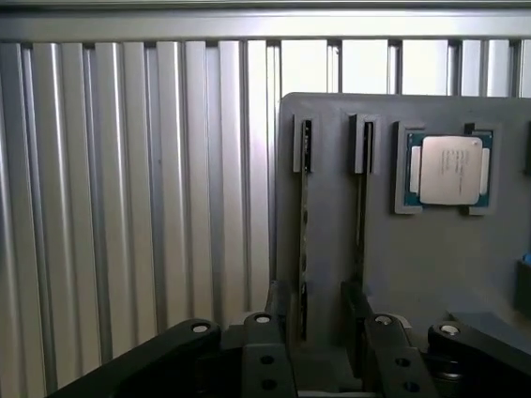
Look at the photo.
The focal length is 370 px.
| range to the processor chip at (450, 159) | 22.5 cm |
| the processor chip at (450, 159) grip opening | 3.8 cm |
